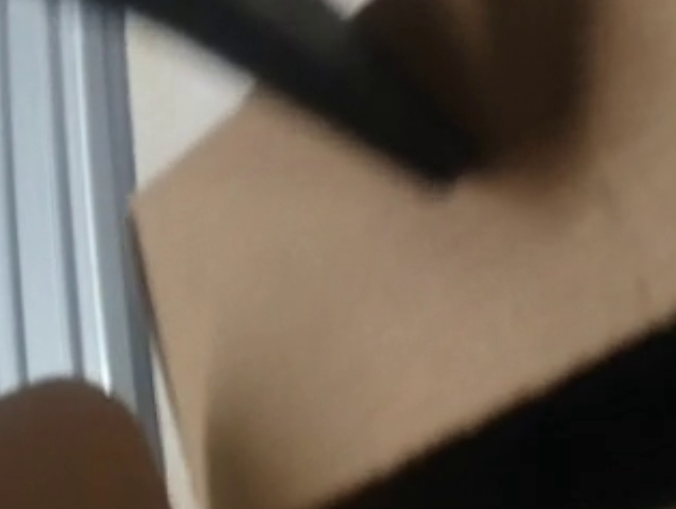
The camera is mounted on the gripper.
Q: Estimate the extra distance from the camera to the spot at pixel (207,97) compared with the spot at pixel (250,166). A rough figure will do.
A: 16 centimeters
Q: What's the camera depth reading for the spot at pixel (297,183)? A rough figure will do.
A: 14 centimeters
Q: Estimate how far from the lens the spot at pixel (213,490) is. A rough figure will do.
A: 14 centimeters
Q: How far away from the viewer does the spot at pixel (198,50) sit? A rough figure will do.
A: 10 centimeters
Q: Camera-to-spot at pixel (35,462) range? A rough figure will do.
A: 13 centimeters
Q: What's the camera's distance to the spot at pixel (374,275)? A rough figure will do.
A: 13 centimeters
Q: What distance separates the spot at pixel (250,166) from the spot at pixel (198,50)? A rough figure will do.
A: 4 centimeters
